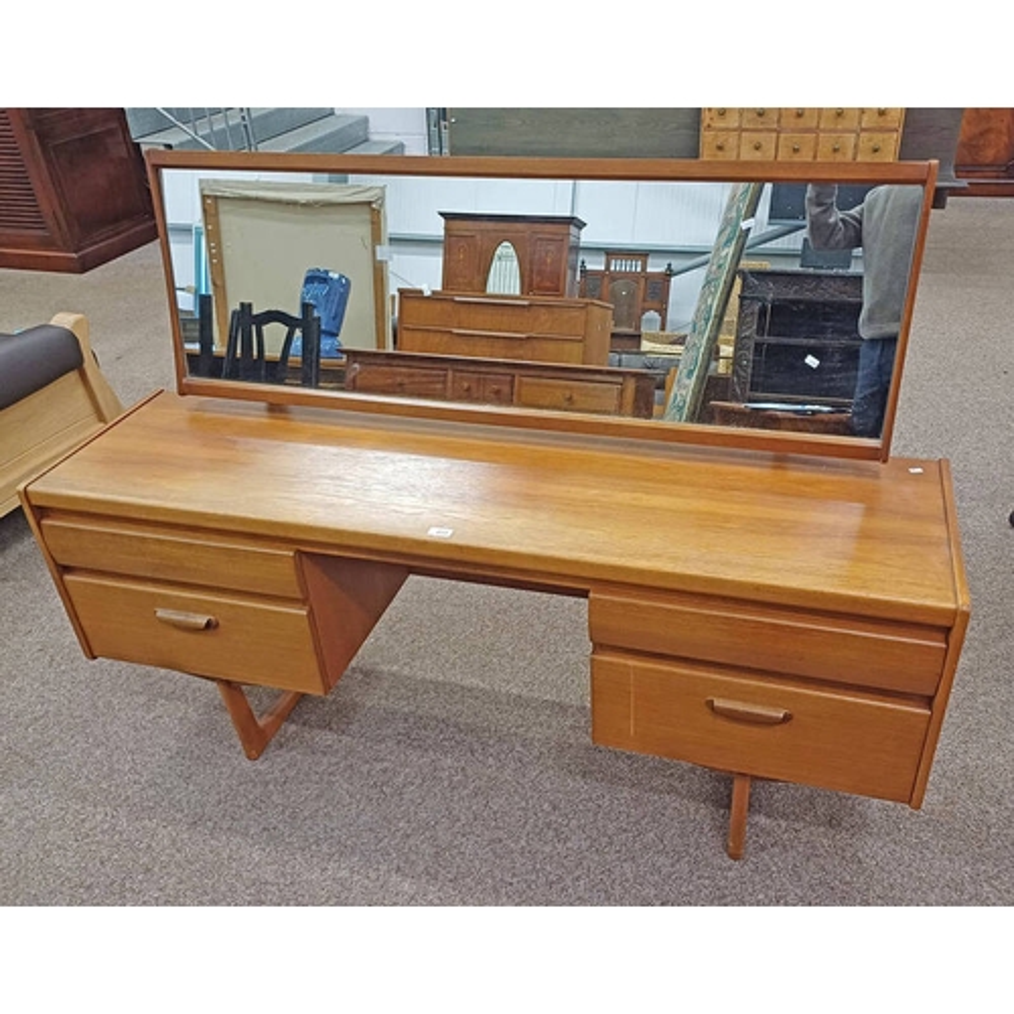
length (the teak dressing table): 1.49 m
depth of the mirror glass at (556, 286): 2.23 m
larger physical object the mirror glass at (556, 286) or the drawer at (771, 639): the mirror glass
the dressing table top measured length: 1.44 m
